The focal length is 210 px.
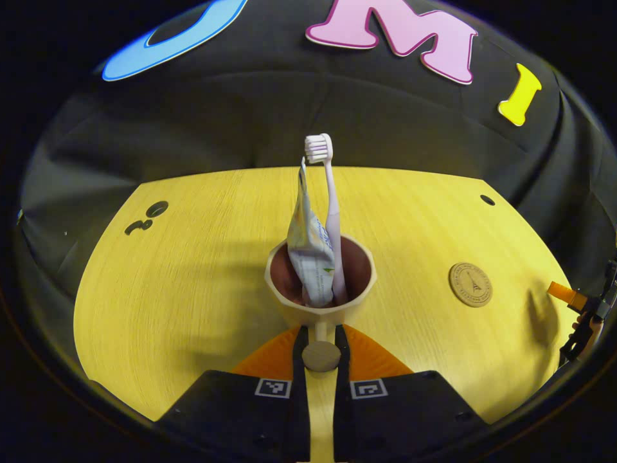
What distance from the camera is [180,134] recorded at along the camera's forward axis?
0.31 m

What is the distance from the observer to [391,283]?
0.24 m

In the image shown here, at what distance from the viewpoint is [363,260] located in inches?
5.70

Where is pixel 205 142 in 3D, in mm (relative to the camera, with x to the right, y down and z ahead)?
(-211, -203, 343)

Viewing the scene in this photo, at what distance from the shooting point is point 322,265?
0.440 ft

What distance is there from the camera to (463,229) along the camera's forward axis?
1.089 feet

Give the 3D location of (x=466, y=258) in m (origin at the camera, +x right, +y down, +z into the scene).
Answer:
(0.270, 0.051, 0.275)

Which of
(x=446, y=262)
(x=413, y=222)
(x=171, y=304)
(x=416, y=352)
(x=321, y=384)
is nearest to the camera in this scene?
(x=321, y=384)

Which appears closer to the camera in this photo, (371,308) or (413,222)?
(371,308)

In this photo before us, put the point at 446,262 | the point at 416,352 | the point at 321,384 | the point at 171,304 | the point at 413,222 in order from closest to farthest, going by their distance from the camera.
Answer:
the point at 321,384 < the point at 416,352 < the point at 171,304 < the point at 446,262 < the point at 413,222

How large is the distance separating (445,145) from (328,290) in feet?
1.65

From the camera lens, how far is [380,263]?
270 millimetres

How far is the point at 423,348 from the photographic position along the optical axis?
17.4 centimetres

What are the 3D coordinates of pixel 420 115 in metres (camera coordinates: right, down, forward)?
(0.226, -0.279, 0.320)

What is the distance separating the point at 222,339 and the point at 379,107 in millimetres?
476

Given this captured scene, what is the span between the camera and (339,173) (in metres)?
0.44

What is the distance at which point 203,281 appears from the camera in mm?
235

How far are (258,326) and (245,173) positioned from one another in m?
0.36

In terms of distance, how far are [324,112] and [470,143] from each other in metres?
0.40

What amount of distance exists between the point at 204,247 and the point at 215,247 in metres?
0.02

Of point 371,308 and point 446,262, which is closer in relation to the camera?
point 371,308

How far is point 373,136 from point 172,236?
1.429 ft

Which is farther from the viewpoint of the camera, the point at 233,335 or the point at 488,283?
the point at 488,283
